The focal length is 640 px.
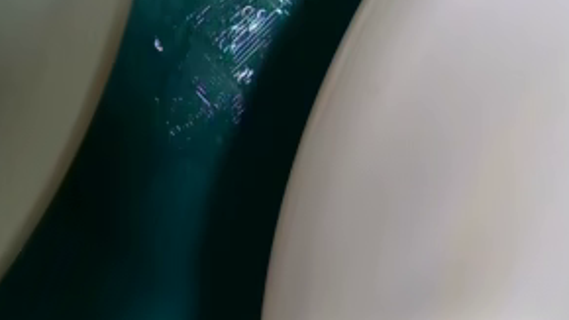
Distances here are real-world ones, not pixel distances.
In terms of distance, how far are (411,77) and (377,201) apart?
0.02 m

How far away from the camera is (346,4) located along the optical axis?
0.320 feet

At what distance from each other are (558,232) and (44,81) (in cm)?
8.3

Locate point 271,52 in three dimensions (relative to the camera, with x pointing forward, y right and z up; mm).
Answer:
(97, -2, 16)

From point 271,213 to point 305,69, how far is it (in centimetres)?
2.2

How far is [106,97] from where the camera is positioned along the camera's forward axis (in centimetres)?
9.2

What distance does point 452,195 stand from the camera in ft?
0.33

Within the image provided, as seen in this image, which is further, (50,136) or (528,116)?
(528,116)

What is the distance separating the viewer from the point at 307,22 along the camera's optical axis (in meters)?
0.10

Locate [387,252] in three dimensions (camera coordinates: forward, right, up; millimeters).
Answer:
(99, 16, -15)

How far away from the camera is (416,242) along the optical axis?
0.329ft

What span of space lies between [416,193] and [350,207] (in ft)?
0.04

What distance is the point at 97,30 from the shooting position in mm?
78

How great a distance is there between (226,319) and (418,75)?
0.05 meters

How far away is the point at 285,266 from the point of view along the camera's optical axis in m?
0.10

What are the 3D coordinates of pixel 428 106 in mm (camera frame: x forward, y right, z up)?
(98, 22, 8)

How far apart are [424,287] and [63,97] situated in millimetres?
61

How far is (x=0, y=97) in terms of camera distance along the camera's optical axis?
80 mm

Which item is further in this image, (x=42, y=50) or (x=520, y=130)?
(x=520, y=130)

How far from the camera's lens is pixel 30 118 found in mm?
79

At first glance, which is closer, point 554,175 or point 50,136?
point 50,136
